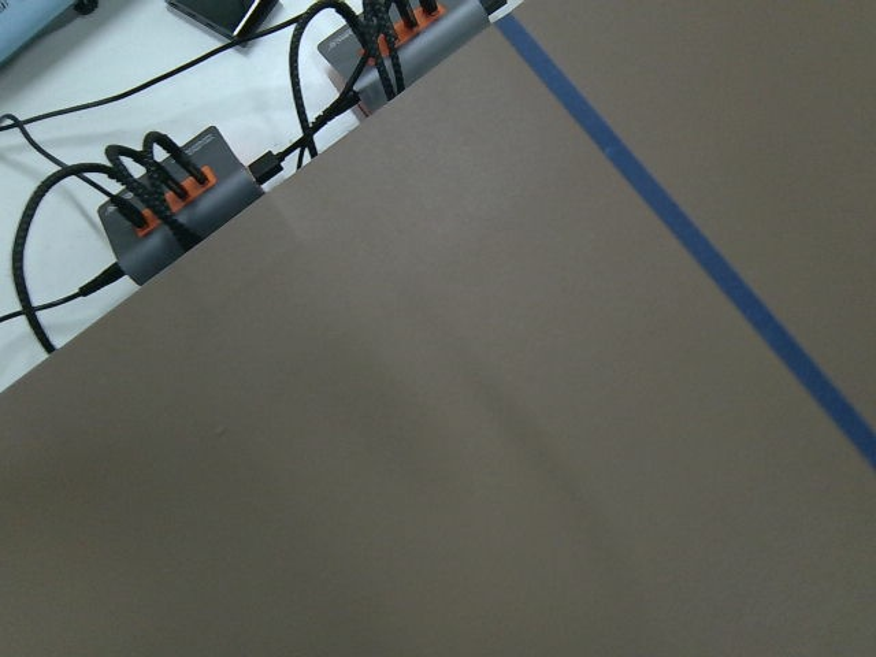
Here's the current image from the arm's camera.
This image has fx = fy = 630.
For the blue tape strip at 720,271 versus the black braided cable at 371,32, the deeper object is the black braided cable.
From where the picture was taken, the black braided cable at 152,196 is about thirty-four centimetres away.
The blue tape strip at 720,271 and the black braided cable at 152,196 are twenty-eight centimetres apart.
